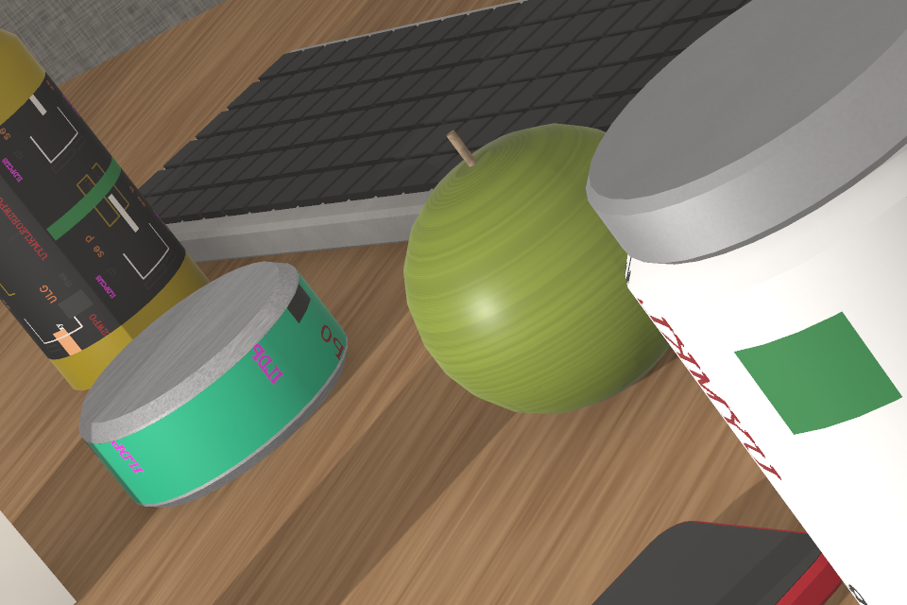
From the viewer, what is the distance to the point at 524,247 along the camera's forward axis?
0.780 m

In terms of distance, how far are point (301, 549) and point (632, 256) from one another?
1.065ft

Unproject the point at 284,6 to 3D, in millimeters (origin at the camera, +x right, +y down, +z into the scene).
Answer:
(-78, -137, 1446)

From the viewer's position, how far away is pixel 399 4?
1.313m

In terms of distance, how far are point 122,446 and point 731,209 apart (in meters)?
0.447

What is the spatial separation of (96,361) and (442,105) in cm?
15.7

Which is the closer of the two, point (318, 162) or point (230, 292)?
point (230, 292)

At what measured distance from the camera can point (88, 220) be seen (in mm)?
1104

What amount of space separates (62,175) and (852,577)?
1.871ft

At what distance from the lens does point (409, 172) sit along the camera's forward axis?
3.408 feet

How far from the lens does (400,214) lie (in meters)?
1.024

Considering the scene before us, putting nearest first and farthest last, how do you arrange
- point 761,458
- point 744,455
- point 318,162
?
point 761,458 → point 744,455 → point 318,162

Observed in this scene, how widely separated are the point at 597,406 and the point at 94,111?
0.738 metres

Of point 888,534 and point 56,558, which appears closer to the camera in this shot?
point 888,534

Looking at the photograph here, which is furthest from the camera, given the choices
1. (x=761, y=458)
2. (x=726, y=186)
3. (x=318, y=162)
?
(x=318, y=162)

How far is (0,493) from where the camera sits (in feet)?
3.579

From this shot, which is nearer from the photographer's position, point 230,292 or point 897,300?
point 897,300

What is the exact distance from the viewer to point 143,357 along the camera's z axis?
0.986m

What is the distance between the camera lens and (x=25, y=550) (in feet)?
3.080

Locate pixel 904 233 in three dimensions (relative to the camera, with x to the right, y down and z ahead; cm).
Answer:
(7.6, -1.2, 52.9)

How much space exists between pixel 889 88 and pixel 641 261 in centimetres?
5.8

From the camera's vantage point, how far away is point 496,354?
0.789 meters

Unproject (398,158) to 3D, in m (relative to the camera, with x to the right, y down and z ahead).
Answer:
(-0.019, -0.049, 1.063)
